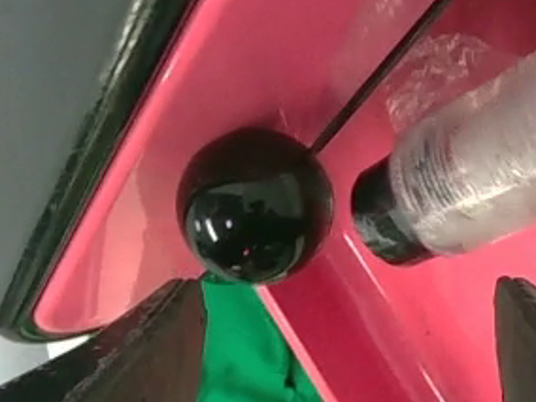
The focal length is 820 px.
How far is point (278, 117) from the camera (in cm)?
16.4
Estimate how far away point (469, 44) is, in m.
0.203
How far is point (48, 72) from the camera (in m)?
0.142
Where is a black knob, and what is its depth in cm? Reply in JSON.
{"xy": [253, 187], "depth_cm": 15.2}
